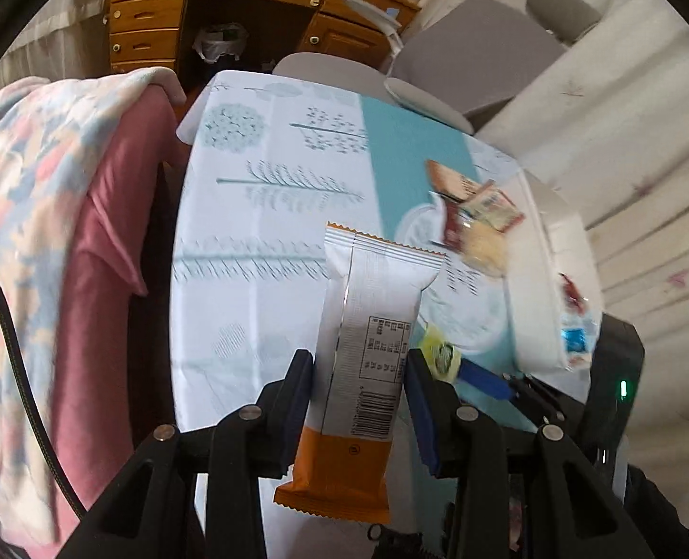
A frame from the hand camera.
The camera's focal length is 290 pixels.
Operator: distance from camera to the surface at column 524, row 397? In m, please. No need to be exact. Tell me briefly.
Robot: Around 0.19 meters.
Operator: what depth is the grey chair at pixel column 469, row 58 at
In m, please. No need to be exact. Tell me briefly.
Robot: 0.57 meters, roughly.
Operator: Range to the surface at column 296, row 316? In m, please. No need to be exact. Tell me briefly.
Robot: Looks like 0.26 meters.
Operator: Say whether the surface at column 240, row 359 sits closer to the lens than the surface at column 303, row 491 does. Yes or no?
Robot: No
